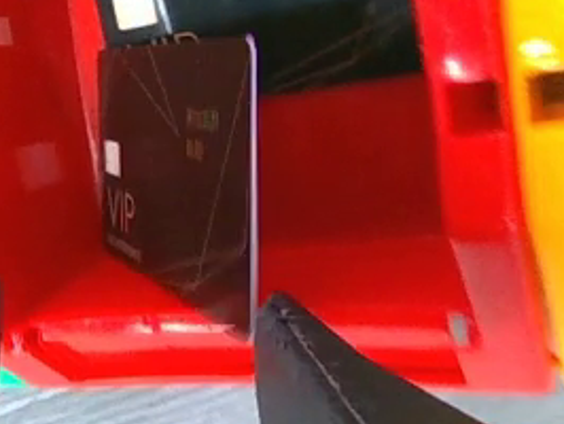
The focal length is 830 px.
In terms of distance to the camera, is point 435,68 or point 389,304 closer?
point 435,68

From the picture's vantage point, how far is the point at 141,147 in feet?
0.629

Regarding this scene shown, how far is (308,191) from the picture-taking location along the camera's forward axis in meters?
0.199

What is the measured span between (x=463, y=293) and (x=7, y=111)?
10.4 centimetres

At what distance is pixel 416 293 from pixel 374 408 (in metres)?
0.068

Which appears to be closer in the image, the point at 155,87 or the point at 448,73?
the point at 448,73

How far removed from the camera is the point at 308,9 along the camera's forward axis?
7.54 inches

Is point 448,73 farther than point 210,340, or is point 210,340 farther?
point 210,340

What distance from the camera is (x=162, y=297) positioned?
180mm

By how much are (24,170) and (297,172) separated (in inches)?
2.52

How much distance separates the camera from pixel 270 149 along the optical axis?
0.200 metres

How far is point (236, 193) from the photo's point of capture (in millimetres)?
166

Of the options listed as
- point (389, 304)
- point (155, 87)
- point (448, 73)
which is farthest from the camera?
point (155, 87)

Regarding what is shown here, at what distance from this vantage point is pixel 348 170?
0.196 m

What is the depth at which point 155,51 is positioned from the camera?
7.40 inches

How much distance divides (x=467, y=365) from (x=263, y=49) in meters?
0.086

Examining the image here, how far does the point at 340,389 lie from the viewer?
9.9 centimetres

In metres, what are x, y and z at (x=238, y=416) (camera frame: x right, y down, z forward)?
(-0.012, 0.054, 0.221)

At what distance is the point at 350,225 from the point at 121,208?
54 mm

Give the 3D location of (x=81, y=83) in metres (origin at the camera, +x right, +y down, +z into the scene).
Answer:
(-0.052, -0.033, 0.209)

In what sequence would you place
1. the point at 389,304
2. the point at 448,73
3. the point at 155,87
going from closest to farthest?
the point at 448,73 → the point at 389,304 → the point at 155,87

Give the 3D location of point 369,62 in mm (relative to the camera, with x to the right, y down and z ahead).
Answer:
(19, -33, 190)
